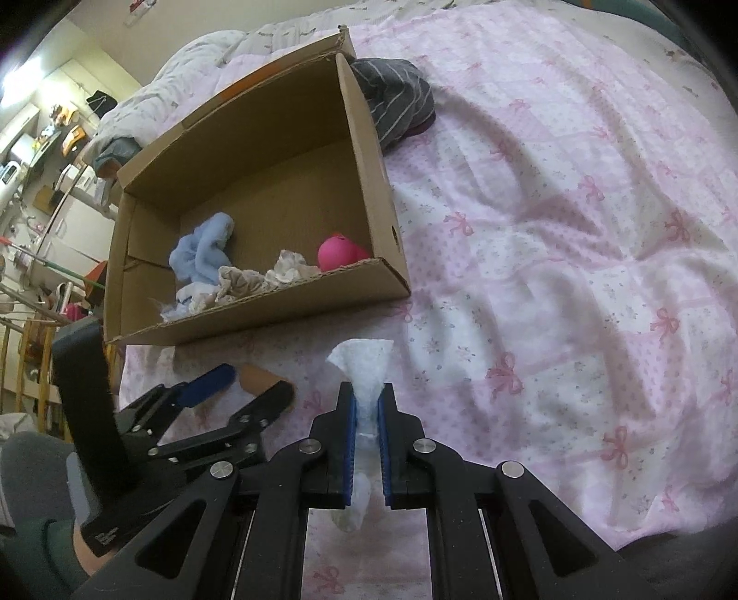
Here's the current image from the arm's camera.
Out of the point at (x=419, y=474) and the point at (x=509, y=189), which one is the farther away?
the point at (x=509, y=189)
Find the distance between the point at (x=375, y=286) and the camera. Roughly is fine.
16 cm
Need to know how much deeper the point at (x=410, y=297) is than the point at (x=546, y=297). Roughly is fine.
5 cm
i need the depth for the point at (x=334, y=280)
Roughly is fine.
13 cm
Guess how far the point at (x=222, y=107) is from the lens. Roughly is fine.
17 cm
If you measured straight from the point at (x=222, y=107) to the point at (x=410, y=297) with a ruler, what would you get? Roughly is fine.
23 cm
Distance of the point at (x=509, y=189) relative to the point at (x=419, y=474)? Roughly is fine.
23 cm
